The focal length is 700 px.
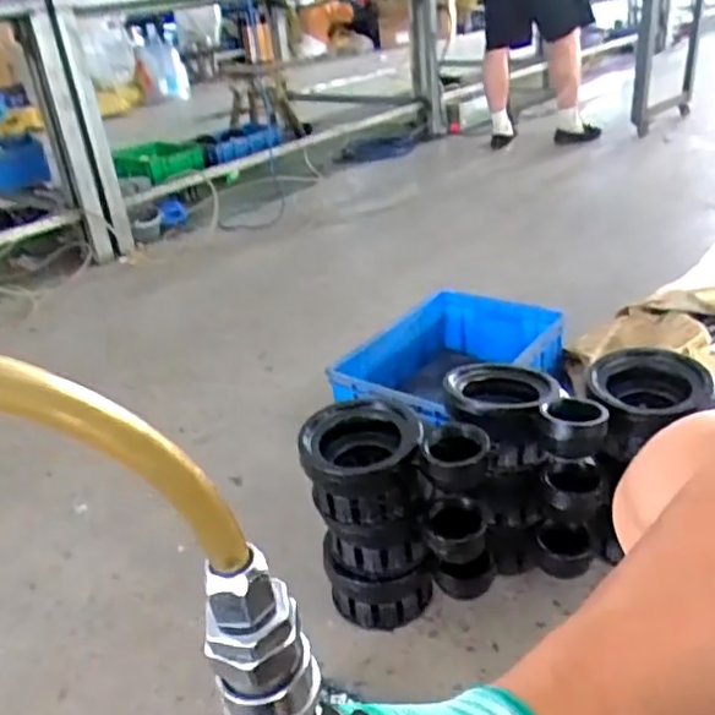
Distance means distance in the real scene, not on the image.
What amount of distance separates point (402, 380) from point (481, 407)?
1.691 feet

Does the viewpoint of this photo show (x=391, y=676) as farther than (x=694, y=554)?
Yes

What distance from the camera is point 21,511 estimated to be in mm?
1157

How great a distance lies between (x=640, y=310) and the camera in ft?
4.488

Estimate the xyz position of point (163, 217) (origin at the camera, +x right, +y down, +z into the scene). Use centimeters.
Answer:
(-62.4, -45.1, 224.9)

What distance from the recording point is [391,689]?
0.817 m

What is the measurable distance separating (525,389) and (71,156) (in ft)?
4.738

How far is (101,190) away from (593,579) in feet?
5.236

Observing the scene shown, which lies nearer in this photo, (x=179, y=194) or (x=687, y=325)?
(x=687, y=325)

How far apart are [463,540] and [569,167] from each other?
2254mm

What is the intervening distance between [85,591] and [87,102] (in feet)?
4.279

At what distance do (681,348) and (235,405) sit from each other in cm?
80.0

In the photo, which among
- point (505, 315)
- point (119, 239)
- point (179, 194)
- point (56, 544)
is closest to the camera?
point (56, 544)

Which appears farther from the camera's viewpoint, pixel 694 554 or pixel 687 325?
pixel 687 325

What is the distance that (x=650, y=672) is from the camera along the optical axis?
10.95 inches

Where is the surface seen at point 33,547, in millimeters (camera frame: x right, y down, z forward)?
(-504, 296, 1088)

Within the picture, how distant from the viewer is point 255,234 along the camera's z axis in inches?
92.07

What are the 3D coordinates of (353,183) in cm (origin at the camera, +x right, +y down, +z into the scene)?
(-1.5, -62.4, 250.1)

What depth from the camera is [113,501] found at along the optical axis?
3.820 ft

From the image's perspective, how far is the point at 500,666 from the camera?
0.840 m

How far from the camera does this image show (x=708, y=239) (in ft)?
6.824

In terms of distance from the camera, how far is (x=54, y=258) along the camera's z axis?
2.223 m

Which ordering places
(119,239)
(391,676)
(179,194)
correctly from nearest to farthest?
(391,676) → (119,239) → (179,194)
